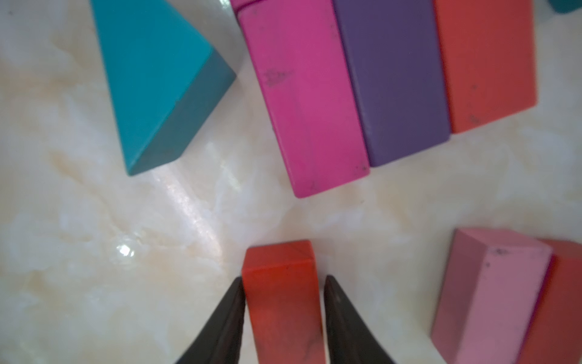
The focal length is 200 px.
Tell me whether the hand should shift up or down, as the wrist camera sees it, to point at the pink brick at (498, 261). That's a move up.
In your own frame, how far and which ways do you need to move to touch the teal brick at (170, 77)? You'd move 3.0 cm to the left, 8.5 cm up and 0.5 cm back.
How far does the pink brick at (498, 261) sit to either side of the jaws? It comes to 8.7 cm to the right.
